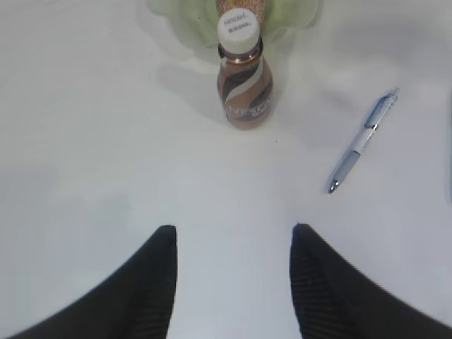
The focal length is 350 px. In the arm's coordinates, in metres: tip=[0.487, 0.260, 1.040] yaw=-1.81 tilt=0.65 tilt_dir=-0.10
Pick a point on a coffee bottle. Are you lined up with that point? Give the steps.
Coffee bottle: pixel (245, 70)
Where the gripper would land if lowered straight down: (254, 255)
Offset right in the image ~ -0.003 m
Offset up in the image ~ 0.152 m
Image right, in the arm's axes = (cos(yaw), sin(yaw)) = (cos(-1.81), sin(-1.81)) = (-0.237, -0.972)
Image up, in the arm's axes = (-sin(yaw), cos(yaw)) = (0.972, -0.237)
Move = offset right * image right + offset up * image up = -0.003 * (-0.237, -0.972) + 0.152 * (0.972, -0.237) = (0.148, -0.033) m
Target = tip + move = (0.487, 0.260) + (0.148, -0.033) = (0.635, 0.227) m
Distance to move = sqrt(0.148**2 + (-0.033)**2) = 0.152 m
Lined up (within 0.02 m)? 0.152 >= 0.02, so no
